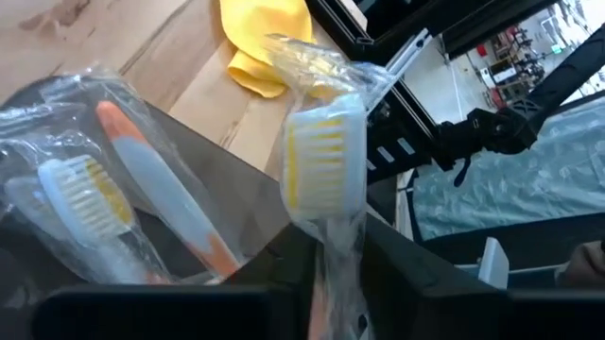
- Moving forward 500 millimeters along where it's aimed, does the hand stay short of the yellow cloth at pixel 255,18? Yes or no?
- No
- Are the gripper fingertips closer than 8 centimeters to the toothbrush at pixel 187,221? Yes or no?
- Yes
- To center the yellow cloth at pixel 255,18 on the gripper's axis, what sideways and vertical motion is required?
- 2.3 inches to the left, 3.8 inches up
